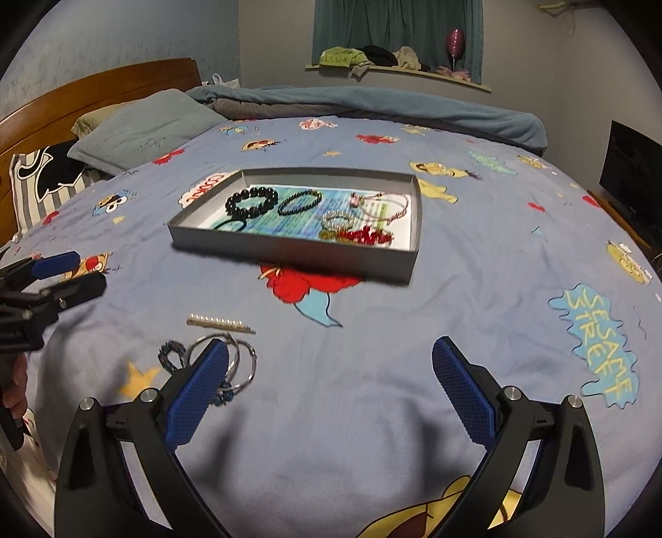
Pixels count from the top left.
Which has the larger depth value, the point at (396, 196) or the point at (271, 137)?
the point at (271, 137)

What's the camera depth reading for the point at (207, 465), in cm?
10.7 cm

The point at (453, 219) or the point at (275, 90), which one's closer?
the point at (453, 219)

Could you work out the distance between the point at (396, 196) and the point at (236, 128), in cm?
78.5 cm

What's the extra depth of the point at (236, 128) beyond the point at (471, 337), in cm?
65.2 cm

Calculate the distance from the point at (207, 465) to the point at (275, 90). (Unit: cm)
138.3 cm

The point at (453, 219) to the point at (471, 337), how far, in cm?
19.5 cm

